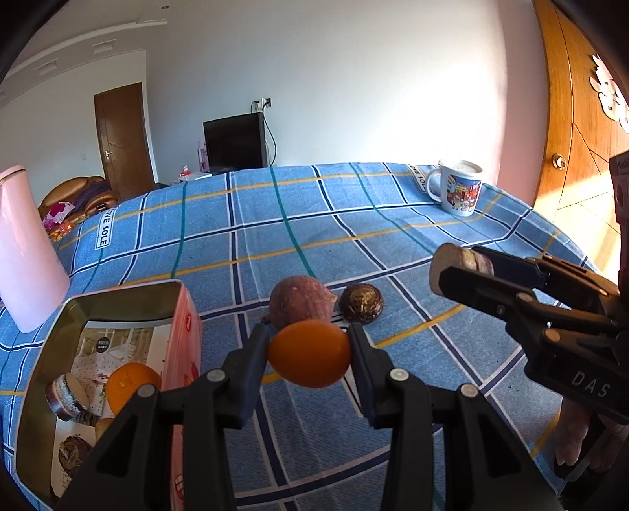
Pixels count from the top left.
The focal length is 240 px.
Would you say the blue checked desk located at (354, 219) sits under 15 cm away from the camera? Answer yes or no.
No.
distance the blue checked desk located at (354, 219) and point (302, 377)
Answer in centimetres. Tell me briefly.
Estimated: 29.5 cm.
is the camera less than 6.3 cm away from point (302, 377)
Answer yes or no.
No.
Using depth, how far is the open pink tin located at (117, 310) from point (257, 78)? Answer in centimetres. Tell me briefly.
It comes to 185.2 cm.
How far does point (355, 150) lie from the point of view of this shot? Answer in centimetres. Tell me briefly.
About 122.5 cm from the camera.
